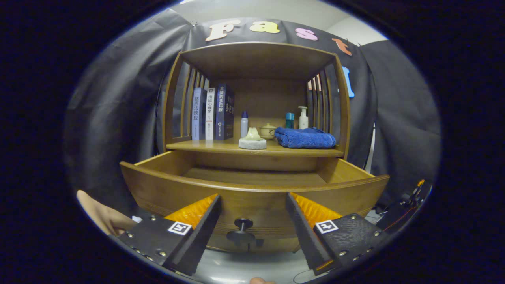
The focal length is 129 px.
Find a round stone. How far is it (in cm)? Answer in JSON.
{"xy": [252, 142], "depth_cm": 33.1}
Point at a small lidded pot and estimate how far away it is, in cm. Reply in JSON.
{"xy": [268, 132], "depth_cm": 55.4}
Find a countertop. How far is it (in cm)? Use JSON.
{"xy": [205, 146], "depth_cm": 34.1}
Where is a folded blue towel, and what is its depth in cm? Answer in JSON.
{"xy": [305, 138], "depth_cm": 35.9}
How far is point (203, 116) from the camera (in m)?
0.511
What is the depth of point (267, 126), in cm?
57.0
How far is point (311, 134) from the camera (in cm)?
37.5
